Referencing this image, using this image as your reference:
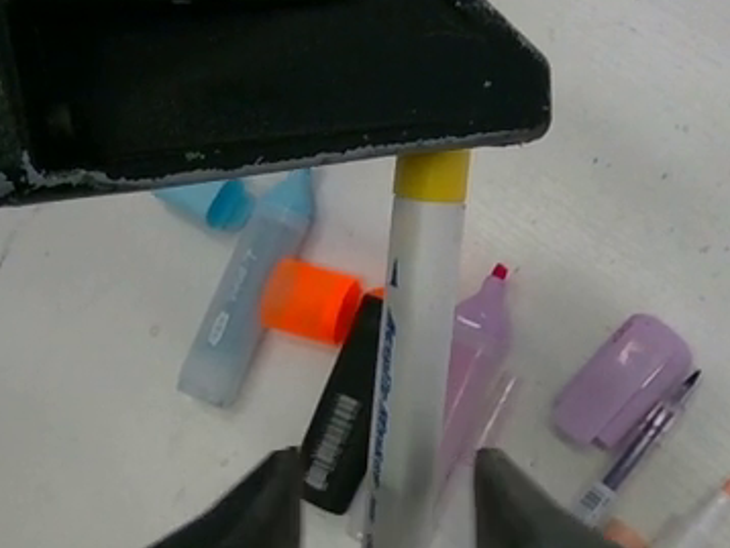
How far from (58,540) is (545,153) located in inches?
9.33

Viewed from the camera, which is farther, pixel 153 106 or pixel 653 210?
pixel 653 210

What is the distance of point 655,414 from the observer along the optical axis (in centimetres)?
23.7

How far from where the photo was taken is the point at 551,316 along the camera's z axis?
0.873 ft

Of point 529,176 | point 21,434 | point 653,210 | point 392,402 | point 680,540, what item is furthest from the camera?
point 21,434

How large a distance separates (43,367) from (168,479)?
8.3 centimetres

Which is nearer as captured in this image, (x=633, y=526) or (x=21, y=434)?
(x=633, y=526)

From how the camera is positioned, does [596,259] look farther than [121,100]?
Yes

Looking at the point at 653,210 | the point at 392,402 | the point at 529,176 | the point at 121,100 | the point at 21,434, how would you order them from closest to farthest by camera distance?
the point at 121,100, the point at 392,402, the point at 653,210, the point at 529,176, the point at 21,434

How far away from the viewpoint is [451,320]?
0.138 meters

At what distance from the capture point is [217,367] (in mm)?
294

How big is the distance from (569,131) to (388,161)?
2.70 inches

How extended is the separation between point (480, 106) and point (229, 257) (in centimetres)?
21.3

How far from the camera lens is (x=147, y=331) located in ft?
1.071

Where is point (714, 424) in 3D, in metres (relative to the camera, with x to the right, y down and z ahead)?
(0.106, 0.046, 0.236)

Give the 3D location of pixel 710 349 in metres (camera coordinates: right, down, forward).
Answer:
(0.107, 0.023, 0.244)

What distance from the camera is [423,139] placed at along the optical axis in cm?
12.1

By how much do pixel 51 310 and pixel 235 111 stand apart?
0.268 m

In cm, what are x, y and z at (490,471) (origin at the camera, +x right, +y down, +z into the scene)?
(2.0, 3.1, 12.2)

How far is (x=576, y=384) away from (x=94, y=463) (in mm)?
191

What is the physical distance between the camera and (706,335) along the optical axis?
0.807 feet

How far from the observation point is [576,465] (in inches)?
9.72

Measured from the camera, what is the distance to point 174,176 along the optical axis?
0.107 m
